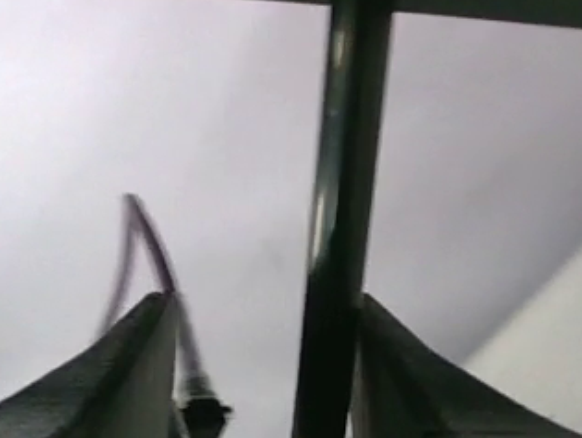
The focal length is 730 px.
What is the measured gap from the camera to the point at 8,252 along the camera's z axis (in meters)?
0.721

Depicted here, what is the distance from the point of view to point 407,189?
72.0cm

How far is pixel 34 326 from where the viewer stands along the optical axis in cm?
75.5

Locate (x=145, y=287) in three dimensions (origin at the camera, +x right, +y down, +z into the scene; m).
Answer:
(-0.152, 0.070, 0.742)

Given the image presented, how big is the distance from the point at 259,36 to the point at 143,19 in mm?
105

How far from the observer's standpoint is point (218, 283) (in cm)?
74.9

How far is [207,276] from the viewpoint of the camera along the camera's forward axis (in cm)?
74.5

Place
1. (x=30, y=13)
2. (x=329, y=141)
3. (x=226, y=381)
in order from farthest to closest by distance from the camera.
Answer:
(x=226, y=381)
(x=30, y=13)
(x=329, y=141)

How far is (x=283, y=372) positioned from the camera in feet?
2.600

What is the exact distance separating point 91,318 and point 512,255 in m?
0.442

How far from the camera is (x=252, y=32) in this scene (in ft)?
2.154

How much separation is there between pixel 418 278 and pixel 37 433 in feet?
2.285

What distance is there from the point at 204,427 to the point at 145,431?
0.427 ft

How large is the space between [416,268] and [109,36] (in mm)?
378

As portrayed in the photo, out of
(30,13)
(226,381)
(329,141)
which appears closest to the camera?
(329,141)

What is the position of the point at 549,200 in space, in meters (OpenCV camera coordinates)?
(0.255, -0.019, 0.726)

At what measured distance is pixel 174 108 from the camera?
67.5cm

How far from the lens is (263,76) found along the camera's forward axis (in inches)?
26.46

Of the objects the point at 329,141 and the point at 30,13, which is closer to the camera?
the point at 329,141

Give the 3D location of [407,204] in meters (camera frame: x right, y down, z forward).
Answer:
(0.114, -0.015, 0.726)

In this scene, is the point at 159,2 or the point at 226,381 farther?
the point at 226,381

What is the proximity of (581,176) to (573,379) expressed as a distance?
21.3 centimetres
